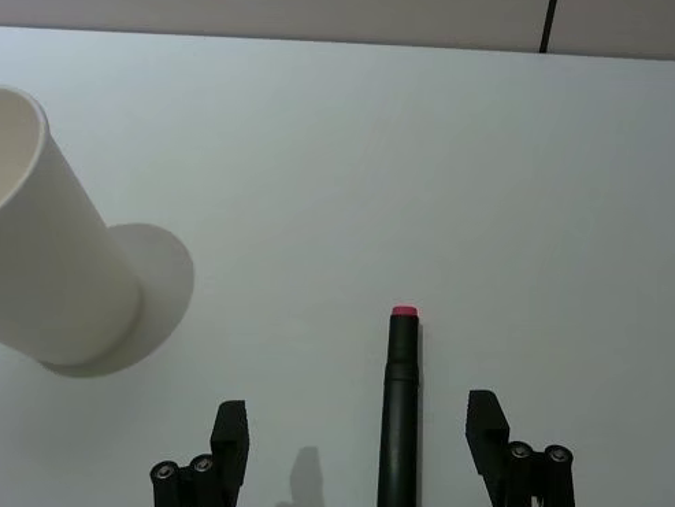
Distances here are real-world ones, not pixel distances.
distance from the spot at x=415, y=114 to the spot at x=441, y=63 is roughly 2.0 inches
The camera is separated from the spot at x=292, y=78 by 14.9 inches.
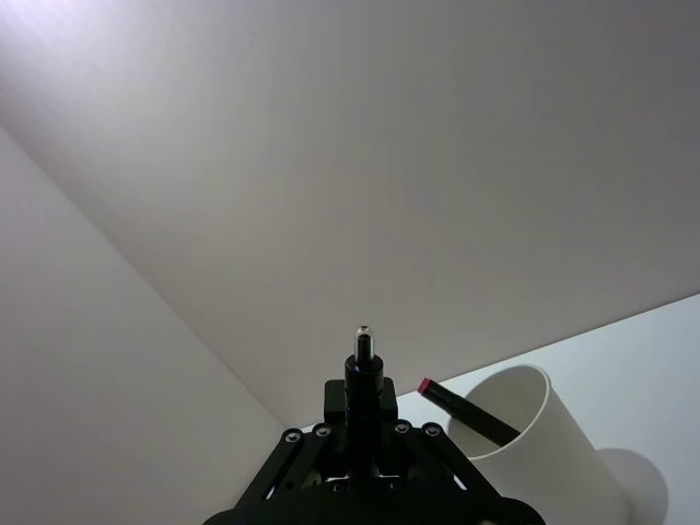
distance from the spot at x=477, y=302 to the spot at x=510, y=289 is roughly 1.9 inches
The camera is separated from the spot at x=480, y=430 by 12.9 inches.
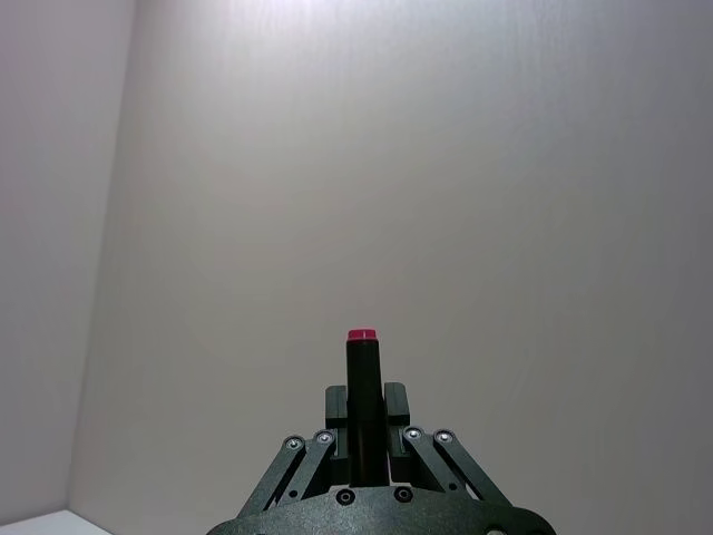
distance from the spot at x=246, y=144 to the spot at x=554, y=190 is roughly 15.4 inches
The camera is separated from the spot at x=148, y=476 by 24.2 inches.
